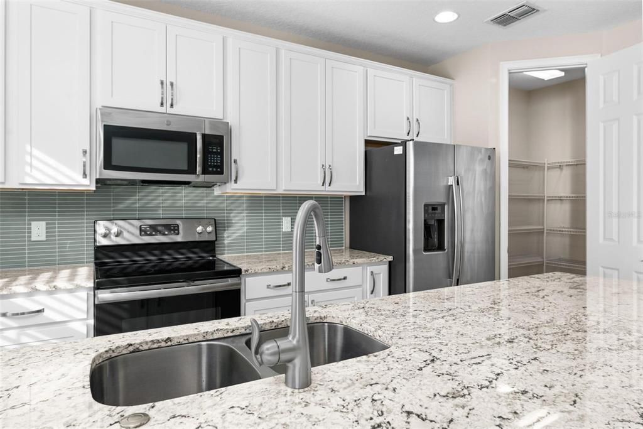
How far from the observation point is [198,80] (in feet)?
8.14

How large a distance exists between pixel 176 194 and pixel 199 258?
472 mm

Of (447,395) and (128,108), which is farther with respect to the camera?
(128,108)

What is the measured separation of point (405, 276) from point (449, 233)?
488 millimetres

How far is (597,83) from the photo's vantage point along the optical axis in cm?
298

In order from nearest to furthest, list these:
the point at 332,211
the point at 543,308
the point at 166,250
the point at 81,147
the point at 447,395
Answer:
the point at 447,395, the point at 543,308, the point at 81,147, the point at 166,250, the point at 332,211

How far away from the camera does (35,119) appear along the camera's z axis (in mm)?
2061

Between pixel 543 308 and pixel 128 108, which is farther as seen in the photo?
pixel 128 108

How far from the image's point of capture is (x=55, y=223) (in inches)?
94.3

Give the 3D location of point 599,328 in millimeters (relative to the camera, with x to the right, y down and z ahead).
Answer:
(821, 336, 1169)

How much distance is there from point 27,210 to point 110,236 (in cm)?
46

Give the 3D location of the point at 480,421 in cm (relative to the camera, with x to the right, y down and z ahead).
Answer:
(27, 35, 66)

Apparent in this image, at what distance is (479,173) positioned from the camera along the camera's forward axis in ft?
10.3

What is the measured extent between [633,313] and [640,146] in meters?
1.91

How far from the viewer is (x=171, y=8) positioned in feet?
9.05

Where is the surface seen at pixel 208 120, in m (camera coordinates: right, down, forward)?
(-0.71, -0.59, 2.48)

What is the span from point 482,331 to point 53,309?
6.26 ft

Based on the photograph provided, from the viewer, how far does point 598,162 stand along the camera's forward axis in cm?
295

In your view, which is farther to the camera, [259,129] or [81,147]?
[259,129]

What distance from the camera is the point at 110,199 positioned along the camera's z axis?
254 cm

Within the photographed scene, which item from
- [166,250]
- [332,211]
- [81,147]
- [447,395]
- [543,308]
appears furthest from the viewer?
[332,211]

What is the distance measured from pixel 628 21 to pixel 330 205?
262cm

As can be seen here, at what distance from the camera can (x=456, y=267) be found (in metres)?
2.95
